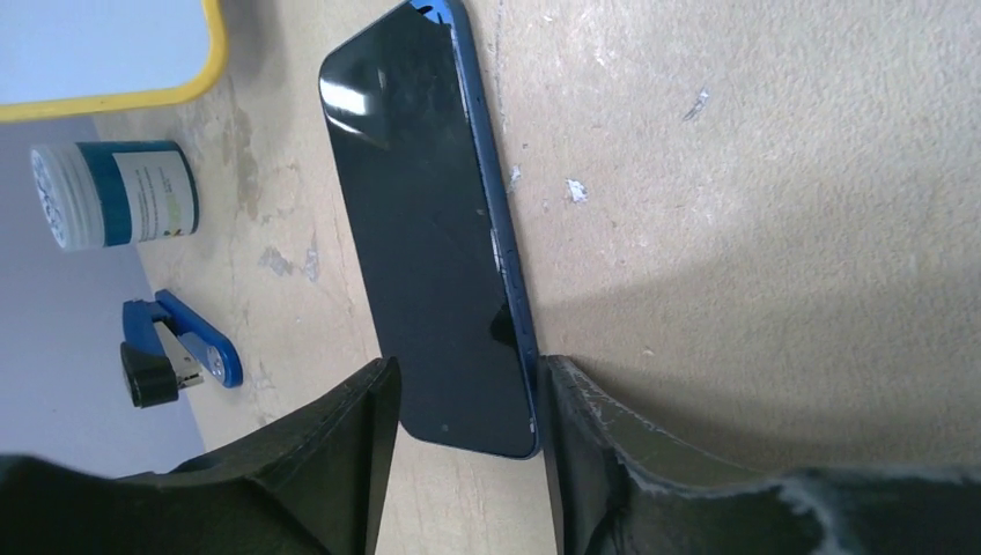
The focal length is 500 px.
Along where the gripper points, the separation between its tips and the phone at (x=403, y=103) is 6.6cm.
Relative to the gripper, the phone at (x=403, y=103) is on the left.
